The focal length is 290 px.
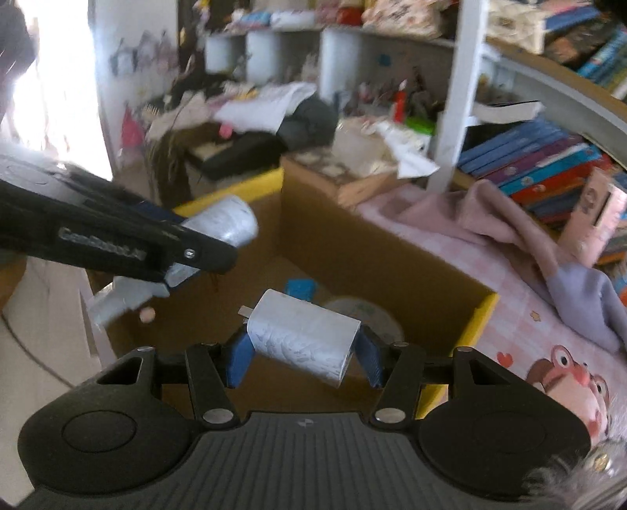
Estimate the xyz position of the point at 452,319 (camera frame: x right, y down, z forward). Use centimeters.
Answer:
(11.9, 4.6, 20.9)

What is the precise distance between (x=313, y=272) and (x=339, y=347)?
0.725 feet

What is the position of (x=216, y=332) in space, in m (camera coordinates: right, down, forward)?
(-0.088, 0.071, 0.281)

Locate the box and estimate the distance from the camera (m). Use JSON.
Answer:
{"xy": [479, 314], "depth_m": 0.171}

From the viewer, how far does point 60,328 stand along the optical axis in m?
0.971

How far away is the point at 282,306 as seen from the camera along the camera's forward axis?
123 millimetres

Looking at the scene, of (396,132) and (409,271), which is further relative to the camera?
(396,132)

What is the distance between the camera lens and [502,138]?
1.409 ft

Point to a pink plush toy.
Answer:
[564,377]

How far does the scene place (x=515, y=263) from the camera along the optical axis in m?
0.372

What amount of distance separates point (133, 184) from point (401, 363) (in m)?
2.412

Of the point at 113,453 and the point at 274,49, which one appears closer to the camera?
the point at 113,453

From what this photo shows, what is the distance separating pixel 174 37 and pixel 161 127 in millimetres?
1888

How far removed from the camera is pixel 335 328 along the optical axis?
0.115 metres

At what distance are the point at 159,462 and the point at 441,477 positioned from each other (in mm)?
52

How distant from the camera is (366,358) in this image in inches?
4.12

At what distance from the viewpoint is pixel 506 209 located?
36.7 cm

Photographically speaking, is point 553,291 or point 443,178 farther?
point 443,178

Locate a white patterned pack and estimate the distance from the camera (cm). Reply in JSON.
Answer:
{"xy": [303, 339], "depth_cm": 11.3}

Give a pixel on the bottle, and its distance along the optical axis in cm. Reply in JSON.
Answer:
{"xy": [223, 226], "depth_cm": 16.9}

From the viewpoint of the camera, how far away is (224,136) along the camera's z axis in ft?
2.038
